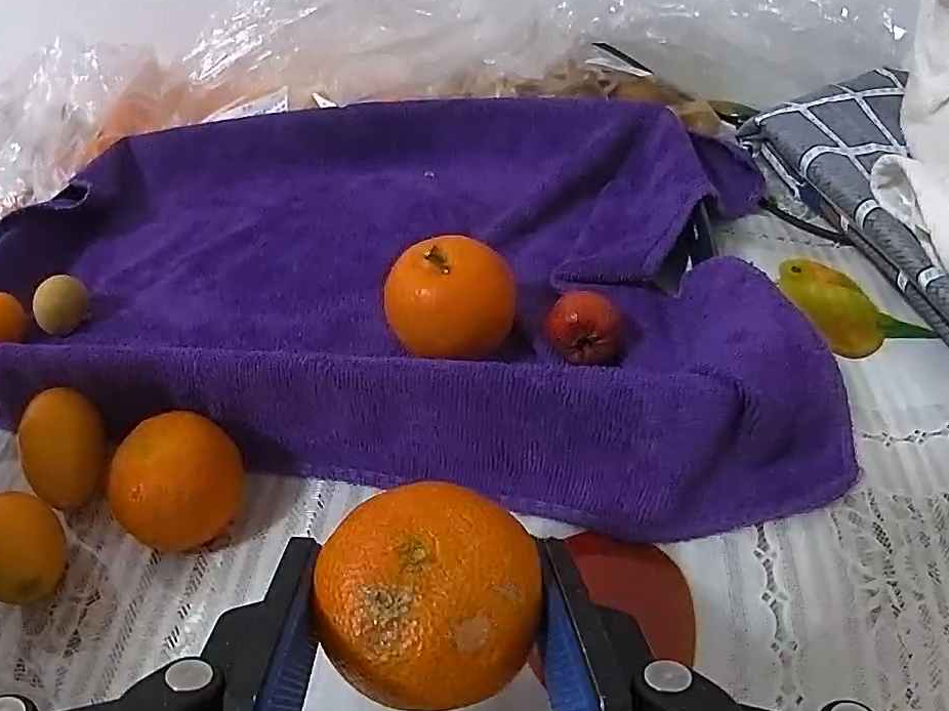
### Check whether the small orange fruit at (428, 575) measures more than 3 inches from side to side.
a: Yes b: No
b

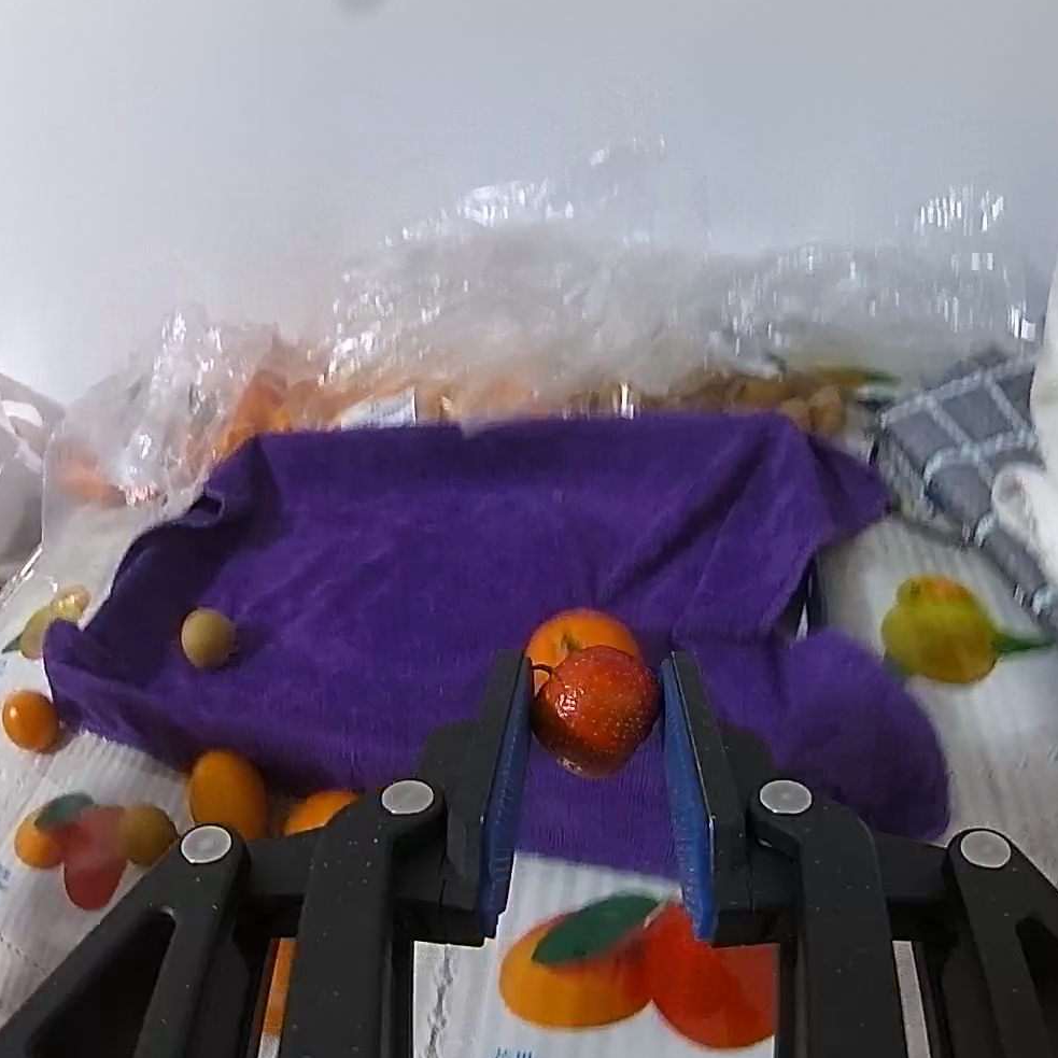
### Check whether the small red strawberry-like fruit at (596, 705) measures more than 1.2 inches from side to side.
a: Yes b: No
b

